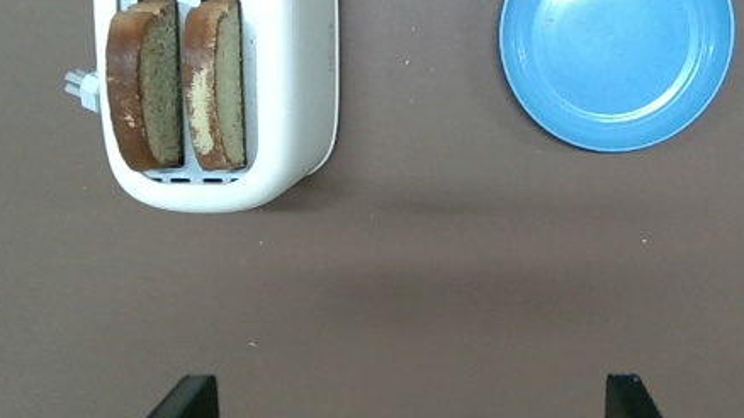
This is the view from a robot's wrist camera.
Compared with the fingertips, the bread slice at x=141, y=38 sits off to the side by 17 centimetres left.
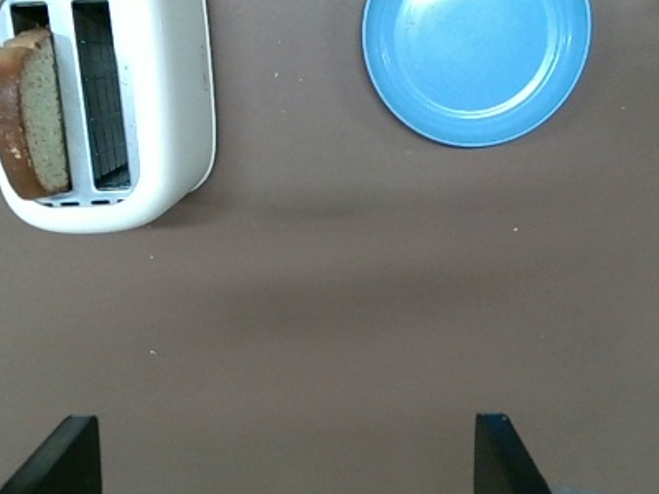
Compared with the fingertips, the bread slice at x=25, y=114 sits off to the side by 17 centimetres left.
